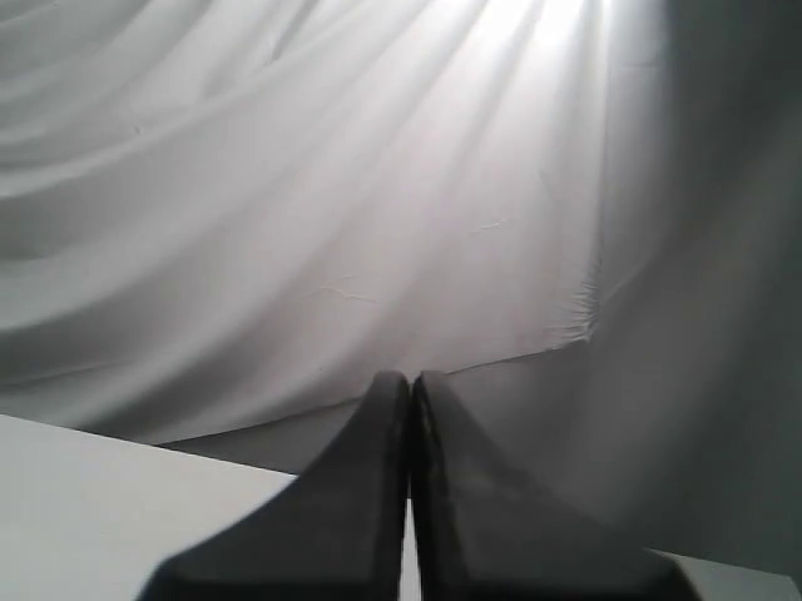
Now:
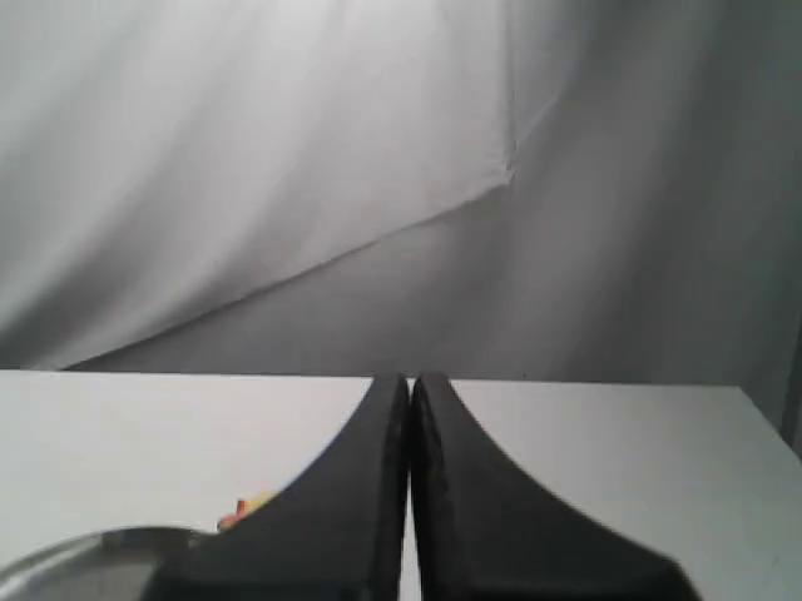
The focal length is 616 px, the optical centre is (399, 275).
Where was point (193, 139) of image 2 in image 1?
[320, 266]
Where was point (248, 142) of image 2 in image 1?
[365, 273]
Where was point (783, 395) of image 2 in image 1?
out of view
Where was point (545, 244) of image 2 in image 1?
[620, 397]
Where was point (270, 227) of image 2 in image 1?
[371, 346]
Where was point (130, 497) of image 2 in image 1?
hidden
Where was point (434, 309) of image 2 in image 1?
[508, 441]
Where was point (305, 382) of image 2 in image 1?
hidden
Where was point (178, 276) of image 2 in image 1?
[286, 376]
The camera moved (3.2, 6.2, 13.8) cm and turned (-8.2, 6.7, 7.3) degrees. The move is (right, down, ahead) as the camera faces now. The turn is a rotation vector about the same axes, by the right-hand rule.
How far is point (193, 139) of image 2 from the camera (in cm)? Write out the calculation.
In image 1: (320, 266)
Lens distortion: small
Without the rotation = (320, 266) rotated by (8.2, -6.7, -7.3) degrees = (238, 191)
Shift in y = 191 - 139 = 52 px
Pixels from centre = 191 - 275 = -84 px
Depth = (focal length * move down - pixels from centre * move ahead) / shift = (616 * 6.2 - (-84) * 13.8) / 52 = (3819.2 - (-1159.2)) / 52 = 4978.4 / 52 = 95.7 cm
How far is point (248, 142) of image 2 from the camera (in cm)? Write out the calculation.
In image 1: (365, 273)
Lens distortion: small
Without the rotation = (365, 273) rotated by (8.2, -6.7, -7.3) degrees = (286, 193)
Shift in y = 193 - 142 = 51 px
Pixels from centre = 193 - 275 = -82 px
Depth = (focal length * move down - pixels from centre * move ahead) / shift = (616 * 6.2 - (-82) * 13.8) / 51 = (3819.2 - (-1131.6)) / 51 = 4950.8 / 51 = 97.1 cm
